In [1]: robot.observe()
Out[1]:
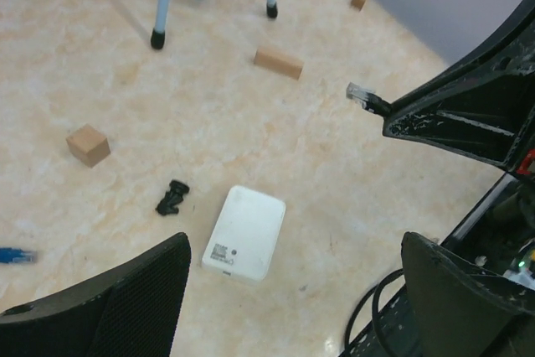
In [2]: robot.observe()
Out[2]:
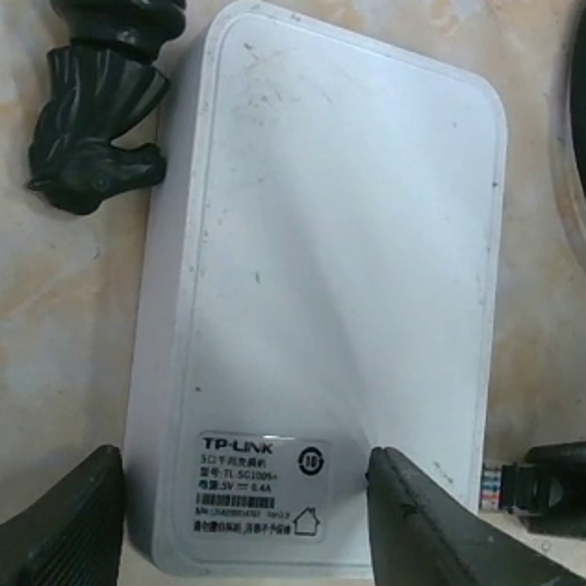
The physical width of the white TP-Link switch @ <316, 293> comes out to 2.8 in.
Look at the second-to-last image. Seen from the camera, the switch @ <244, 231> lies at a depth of 15.8 in.
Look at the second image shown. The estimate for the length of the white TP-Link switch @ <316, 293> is 4.0 in.
